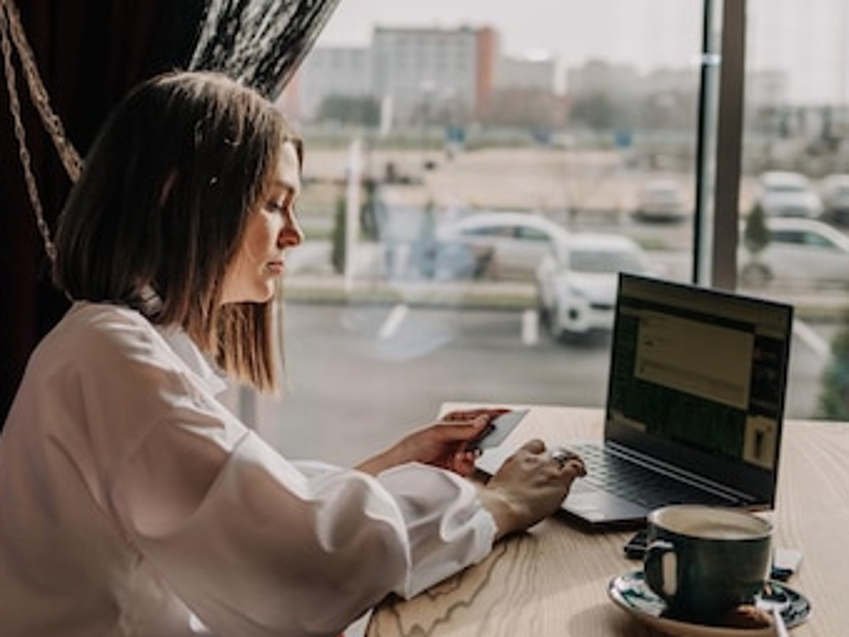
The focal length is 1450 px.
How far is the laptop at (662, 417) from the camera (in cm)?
164.8
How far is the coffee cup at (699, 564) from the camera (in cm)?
111.6
